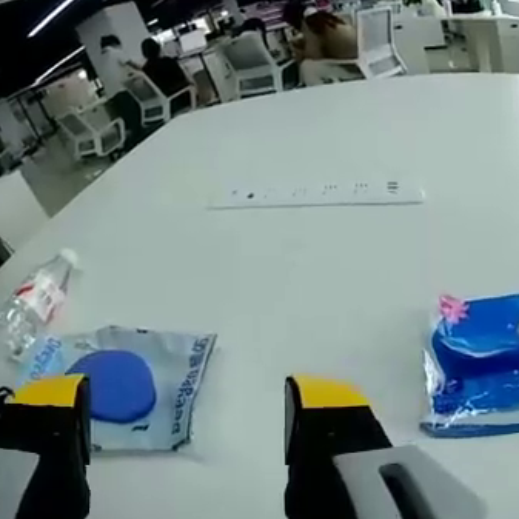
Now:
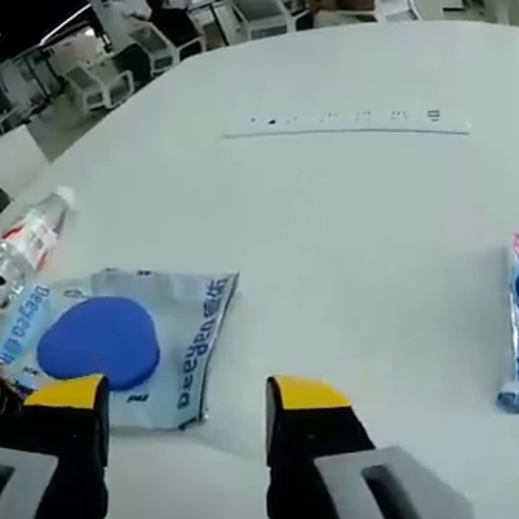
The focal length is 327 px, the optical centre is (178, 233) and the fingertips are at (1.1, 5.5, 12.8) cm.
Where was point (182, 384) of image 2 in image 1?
[174, 416]
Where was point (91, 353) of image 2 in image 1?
[99, 394]
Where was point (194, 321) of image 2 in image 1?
[183, 370]
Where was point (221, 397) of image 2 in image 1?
[204, 427]
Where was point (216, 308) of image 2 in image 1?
[199, 361]
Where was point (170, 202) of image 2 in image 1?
[162, 269]
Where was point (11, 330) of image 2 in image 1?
[29, 375]
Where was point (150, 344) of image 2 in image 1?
[148, 387]
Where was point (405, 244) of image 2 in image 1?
[352, 307]
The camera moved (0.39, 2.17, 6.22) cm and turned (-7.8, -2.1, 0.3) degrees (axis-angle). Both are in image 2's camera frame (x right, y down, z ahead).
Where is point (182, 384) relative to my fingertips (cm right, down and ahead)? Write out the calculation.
In image 1: (174, 416)
Lens distortion: too large to triangulate
Depth by eye: about 16.3 cm
Right of the camera: about 0.2 cm
Down from the camera: about 8.1 cm
Offset = (right, down, depth) - fingertips = (0.2, 8.1, 16.3) - (1.1, 5.5, 12.8) = (-0.9, 2.6, 3.5) cm
Between the fingers? no
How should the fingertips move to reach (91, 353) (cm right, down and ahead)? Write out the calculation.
In image 1: (99, 394)
Lens distortion: too large to triangulate
Depth by eye: about 21.3 cm
Right of the camera: about -6.1 cm
Down from the camera: about 8.4 cm
Offset = (right, down, depth) - fingertips = (-6.1, 8.4, 21.3) - (1.1, 5.5, 12.8) = (-7.2, 2.9, 8.5) cm
Between the fingers? no
